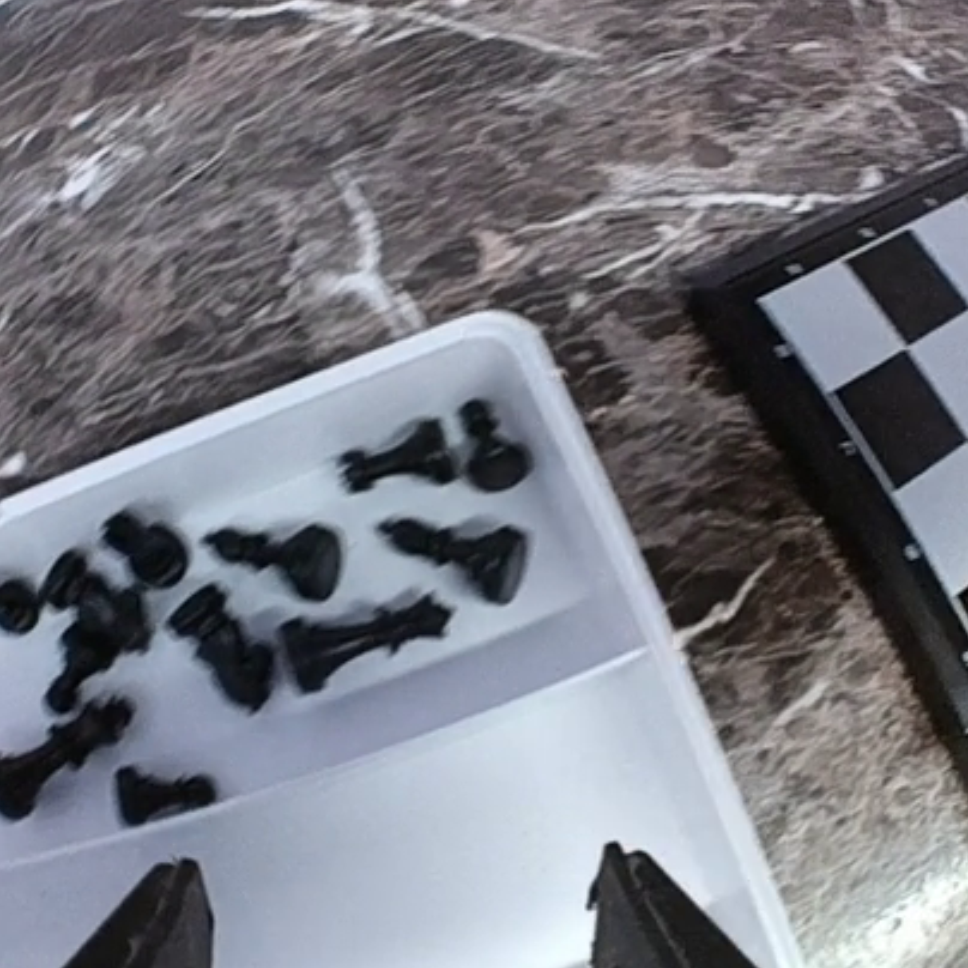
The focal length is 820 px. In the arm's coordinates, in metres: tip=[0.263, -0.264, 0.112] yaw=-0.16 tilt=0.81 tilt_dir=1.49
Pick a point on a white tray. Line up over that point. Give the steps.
White tray: pixel (410, 825)
Spot straight below the gripper: (434, 846)
Offset right in the image ≈ -0.005 m
Offset up in the image ≈ 0.005 m
Image right, in the arm's axes = (cos(yaw), sin(yaw)) = (cos(-0.16), sin(-0.16)) = (0.987, -0.159)
Image up, in the arm's axes = (-sin(yaw), cos(yaw)) = (0.159, 0.987)
Move = offset right * image right + offset up * image up = -0.005 * (0.987, -0.159) + 0.005 * (0.159, 0.987) = (-0.004, 0.006) m
Goal = tip + move = (0.263, -0.264) + (-0.004, 0.006) = (0.259, -0.258) m
Distance to move = sqrt((-0.004)^2 + 0.006^2) = 0.007 m
Lined up before moving (within 0.02 m)? 0.007 < 0.02, so yes
